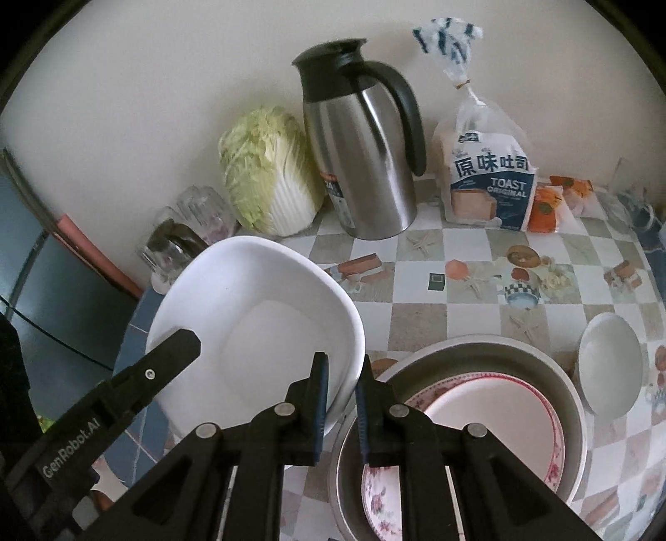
Pixel 338,341 is at a depth of 12.5 cm.
Of pixel 189,128 and pixel 148,162, the shallower in depth is pixel 189,128.
A string stretched from pixel 148,162 to pixel 240,185 would measure 44.1 cm.
The estimated depth of pixel 294,418 from the camera is 7.4 cm.
